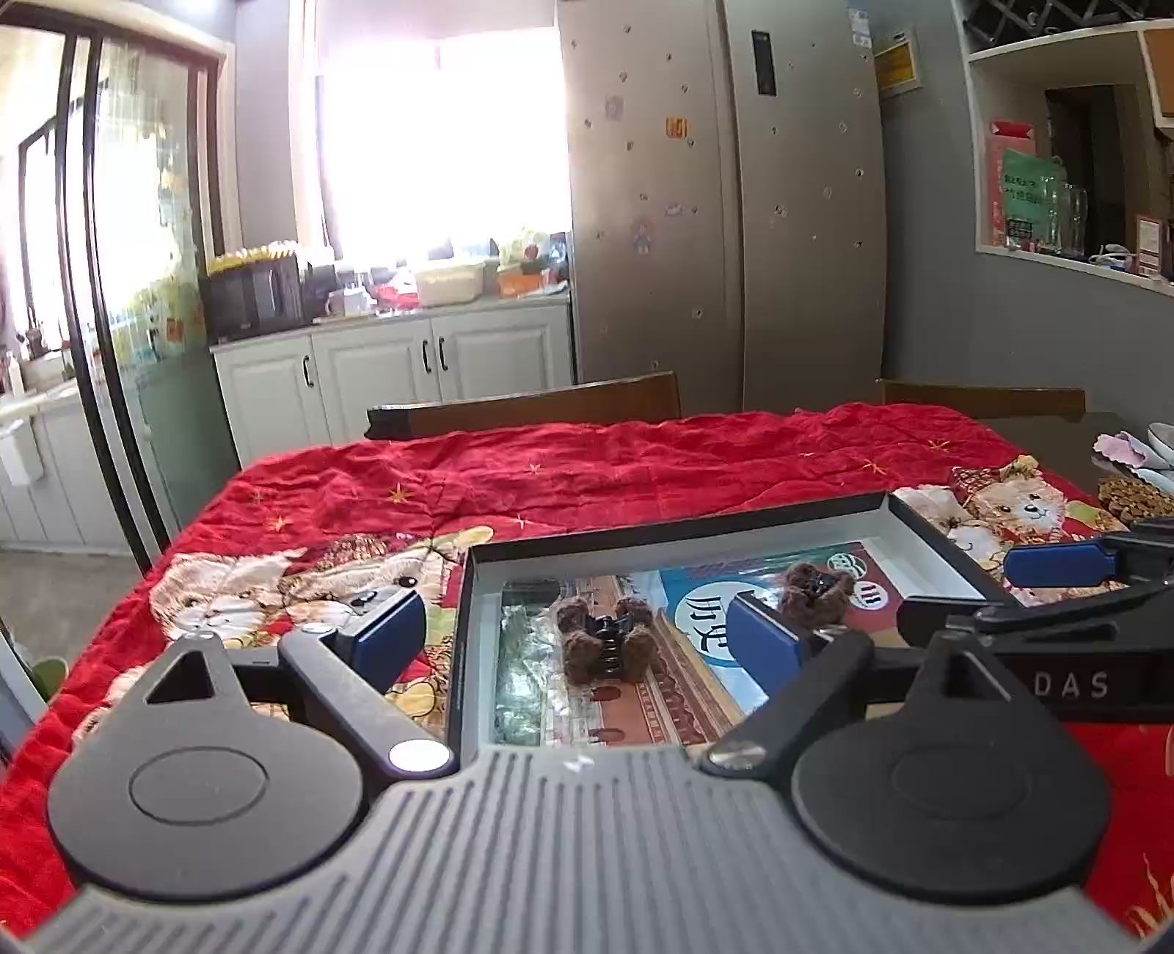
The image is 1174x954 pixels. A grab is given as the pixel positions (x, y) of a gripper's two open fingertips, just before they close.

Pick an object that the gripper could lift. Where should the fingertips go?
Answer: [[540, 632], [678, 671]]

